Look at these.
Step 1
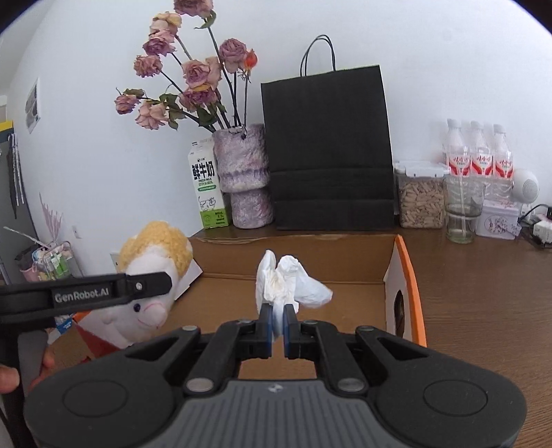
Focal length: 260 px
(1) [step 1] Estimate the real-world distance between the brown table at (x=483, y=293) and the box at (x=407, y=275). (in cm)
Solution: 16.2 centimetres
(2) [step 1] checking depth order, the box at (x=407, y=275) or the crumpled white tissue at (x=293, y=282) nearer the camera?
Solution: the crumpled white tissue
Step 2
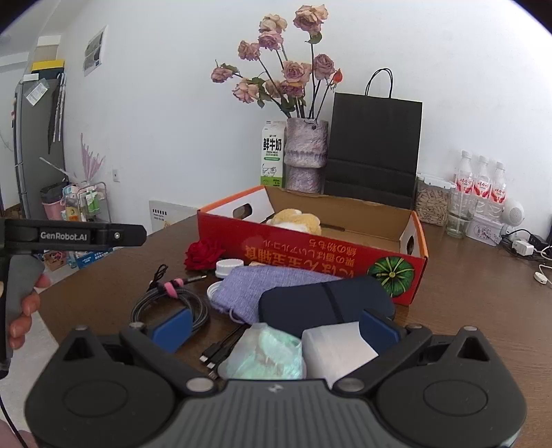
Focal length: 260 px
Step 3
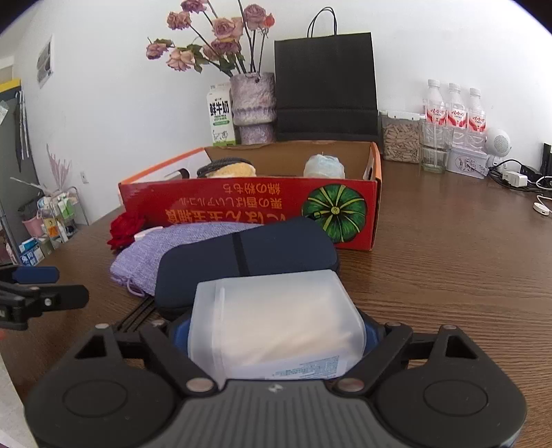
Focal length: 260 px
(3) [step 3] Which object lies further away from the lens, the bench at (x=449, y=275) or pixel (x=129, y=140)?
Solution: pixel (x=129, y=140)
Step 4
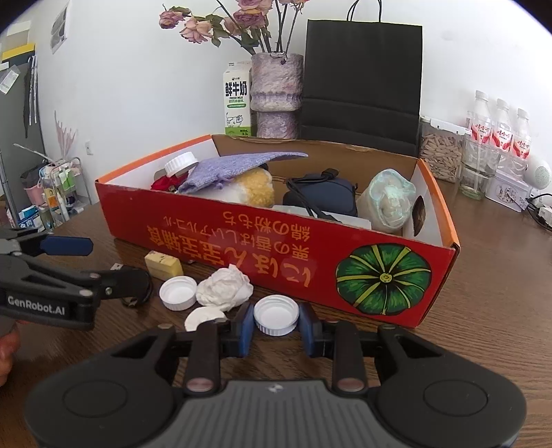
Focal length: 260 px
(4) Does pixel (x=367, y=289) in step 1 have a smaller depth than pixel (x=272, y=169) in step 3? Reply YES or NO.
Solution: YES
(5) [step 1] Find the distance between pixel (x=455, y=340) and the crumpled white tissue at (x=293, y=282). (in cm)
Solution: 19.3 centimetres
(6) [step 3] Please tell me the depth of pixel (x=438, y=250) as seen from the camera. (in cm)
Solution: 22.6 centimetres
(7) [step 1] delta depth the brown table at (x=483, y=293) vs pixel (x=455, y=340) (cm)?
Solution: 4.7 centimetres
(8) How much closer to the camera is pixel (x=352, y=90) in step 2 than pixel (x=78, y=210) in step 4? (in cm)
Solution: 70.7 centimetres
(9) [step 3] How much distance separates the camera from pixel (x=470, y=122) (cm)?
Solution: 45.5 centimetres
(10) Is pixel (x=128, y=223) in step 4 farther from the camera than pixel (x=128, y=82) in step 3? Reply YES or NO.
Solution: NO
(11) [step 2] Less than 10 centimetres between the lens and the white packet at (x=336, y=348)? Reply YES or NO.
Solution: NO
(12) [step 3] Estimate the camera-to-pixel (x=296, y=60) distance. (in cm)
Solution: 50.7 centimetres
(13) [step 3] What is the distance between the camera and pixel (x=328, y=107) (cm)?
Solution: 54.0 centimetres
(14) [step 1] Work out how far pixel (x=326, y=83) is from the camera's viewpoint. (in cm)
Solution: 41.1 centimetres
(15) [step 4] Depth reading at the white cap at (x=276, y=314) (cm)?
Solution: 15.0 centimetres
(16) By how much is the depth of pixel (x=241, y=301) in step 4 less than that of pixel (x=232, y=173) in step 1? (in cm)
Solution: 36.7 centimetres
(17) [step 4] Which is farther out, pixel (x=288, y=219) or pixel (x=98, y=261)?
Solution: pixel (x=98, y=261)
